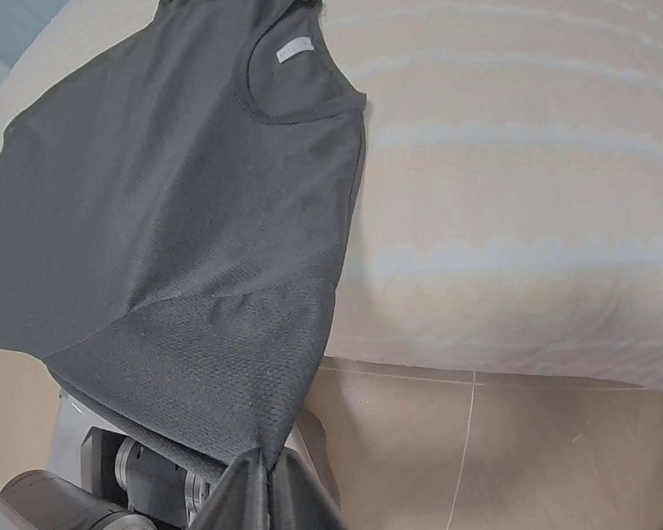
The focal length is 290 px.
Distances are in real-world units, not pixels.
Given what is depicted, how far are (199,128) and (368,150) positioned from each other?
11.9 centimetres

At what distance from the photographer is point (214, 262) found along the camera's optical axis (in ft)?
0.526

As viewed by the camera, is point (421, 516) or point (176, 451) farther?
point (421, 516)

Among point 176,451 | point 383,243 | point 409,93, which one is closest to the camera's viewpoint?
point 176,451

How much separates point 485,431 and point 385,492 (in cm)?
20.8

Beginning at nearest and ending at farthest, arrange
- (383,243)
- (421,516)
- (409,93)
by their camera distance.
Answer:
(383,243), (409,93), (421,516)

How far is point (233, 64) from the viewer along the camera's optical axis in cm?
21.9

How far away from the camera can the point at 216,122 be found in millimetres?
192

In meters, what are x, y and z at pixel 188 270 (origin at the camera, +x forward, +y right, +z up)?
(0.161, -0.084, -0.002)

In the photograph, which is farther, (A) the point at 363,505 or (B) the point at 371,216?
(A) the point at 363,505

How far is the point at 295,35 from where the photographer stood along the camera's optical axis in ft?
0.758

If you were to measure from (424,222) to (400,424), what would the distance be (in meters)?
0.442

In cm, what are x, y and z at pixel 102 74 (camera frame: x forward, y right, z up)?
(27.5, -27.8, 26.2)

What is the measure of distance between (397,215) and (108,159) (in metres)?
0.248

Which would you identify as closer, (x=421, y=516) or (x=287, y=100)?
(x=287, y=100)

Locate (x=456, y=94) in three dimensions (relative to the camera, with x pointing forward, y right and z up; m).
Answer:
(0.184, 0.087, 0.112)

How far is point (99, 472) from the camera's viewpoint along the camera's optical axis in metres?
0.286

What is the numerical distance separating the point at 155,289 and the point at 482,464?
23.77 inches

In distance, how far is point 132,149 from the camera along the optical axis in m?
0.204

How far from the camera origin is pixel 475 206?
0.520ft

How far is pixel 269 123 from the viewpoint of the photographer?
0.191 meters

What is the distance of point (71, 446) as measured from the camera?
30.0 centimetres

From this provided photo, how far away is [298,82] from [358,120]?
62mm
